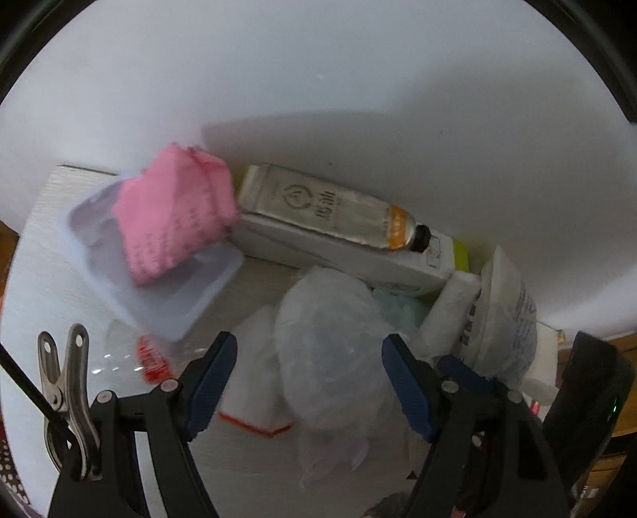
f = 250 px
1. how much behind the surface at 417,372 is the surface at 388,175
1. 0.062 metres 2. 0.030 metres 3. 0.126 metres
1
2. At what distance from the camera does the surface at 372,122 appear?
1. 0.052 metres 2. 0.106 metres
2
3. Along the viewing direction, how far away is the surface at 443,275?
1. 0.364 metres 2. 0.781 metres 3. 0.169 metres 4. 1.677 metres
3
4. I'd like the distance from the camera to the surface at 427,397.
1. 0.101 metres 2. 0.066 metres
2
